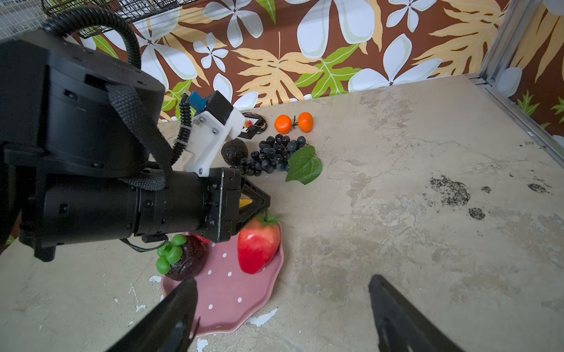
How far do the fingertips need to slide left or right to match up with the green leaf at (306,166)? About 4.7 cm to the right.
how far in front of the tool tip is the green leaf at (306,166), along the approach Still 29.1 cm.
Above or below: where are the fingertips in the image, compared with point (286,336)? The fingertips appear above point (286,336) in the image.
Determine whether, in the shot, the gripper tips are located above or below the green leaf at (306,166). The gripper tips appear below the green leaf at (306,166) in the shot.
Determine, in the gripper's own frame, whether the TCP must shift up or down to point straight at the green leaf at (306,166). You'd move down.
